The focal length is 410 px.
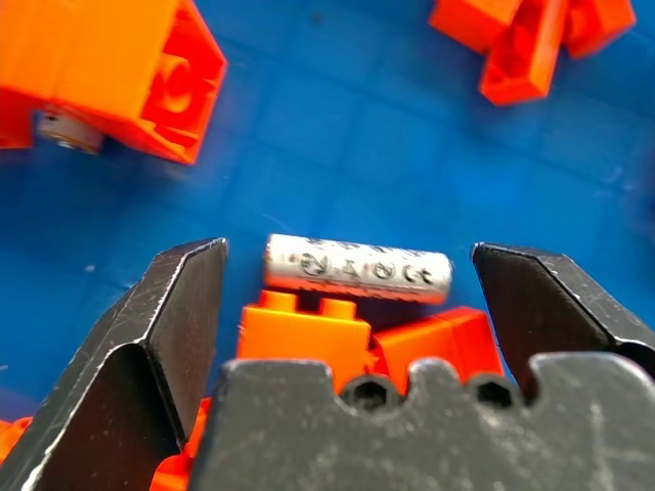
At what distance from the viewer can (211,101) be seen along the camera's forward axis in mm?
117

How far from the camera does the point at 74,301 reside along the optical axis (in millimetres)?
109

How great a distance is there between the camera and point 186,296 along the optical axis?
73 mm

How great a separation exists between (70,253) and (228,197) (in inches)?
1.81

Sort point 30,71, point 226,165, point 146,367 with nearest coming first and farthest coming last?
point 146,367
point 30,71
point 226,165

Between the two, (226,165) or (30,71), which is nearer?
(30,71)

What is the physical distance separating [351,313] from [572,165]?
0.286 feet

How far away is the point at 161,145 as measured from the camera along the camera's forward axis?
102 millimetres

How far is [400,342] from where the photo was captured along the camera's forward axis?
0.330ft

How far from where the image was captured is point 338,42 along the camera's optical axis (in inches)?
4.89

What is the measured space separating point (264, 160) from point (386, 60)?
1.93 inches

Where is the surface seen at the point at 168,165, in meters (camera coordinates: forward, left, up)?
(0.116, 0.044, 0.023)

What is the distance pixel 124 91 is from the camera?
0.084 meters

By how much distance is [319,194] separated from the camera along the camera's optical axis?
11.9cm

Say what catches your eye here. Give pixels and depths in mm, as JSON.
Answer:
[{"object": "batteries", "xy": [358, 269], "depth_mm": 106}]

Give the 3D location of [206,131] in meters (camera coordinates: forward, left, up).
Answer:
(0.118, 0.034, 0.033)

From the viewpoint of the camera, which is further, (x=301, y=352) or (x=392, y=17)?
(x=392, y=17)

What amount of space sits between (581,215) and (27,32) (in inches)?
6.04
